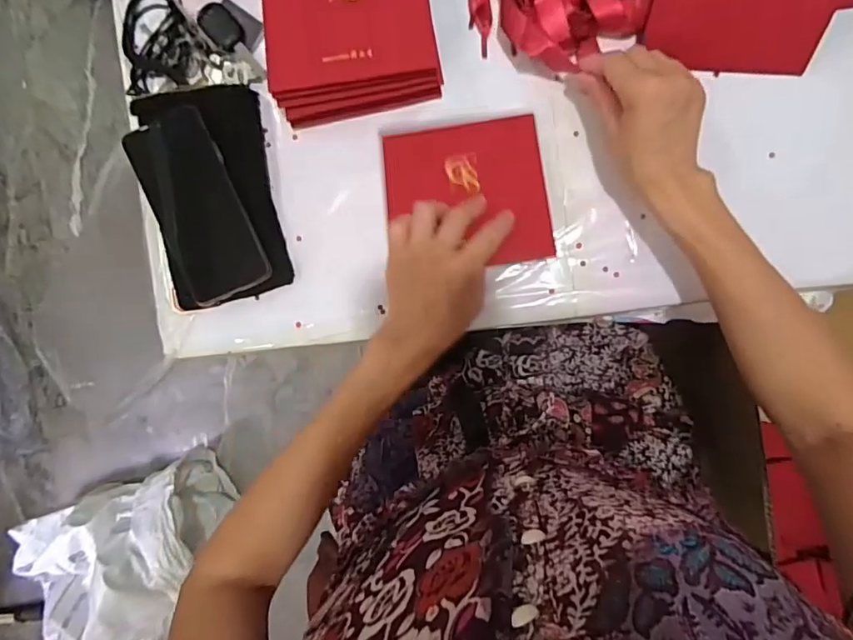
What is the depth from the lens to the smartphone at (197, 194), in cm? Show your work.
Edges: (155, 120), (235, 294)
Actual size parallel to the image plane ~ 17.4 cm
Size in pixels = sqrt((235 - 155)**2 + (294 - 120)**2) = 192 px
Focal length ~ 520 px
Distance = focal length * actual size / size in pixels = 520 * 17.4 / 192 = 47.1 cm
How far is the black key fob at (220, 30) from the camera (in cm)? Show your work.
Edges: (205, 5), (239, 43)
Actual size parallel to the image plane ~ 4.8 cm
Size in pixels = sqrt((239 - 205)**2 + (43 - 5)**2) = 51 px
Distance = focal length * actual size / size in pixels = 520 * 4.8 / 51 = 48.9 cm
